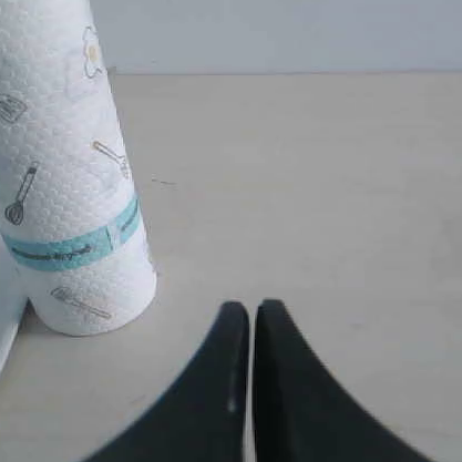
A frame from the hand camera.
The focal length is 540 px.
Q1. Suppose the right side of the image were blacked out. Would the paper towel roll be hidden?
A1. No

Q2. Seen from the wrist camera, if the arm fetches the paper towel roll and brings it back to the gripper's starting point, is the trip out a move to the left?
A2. Yes

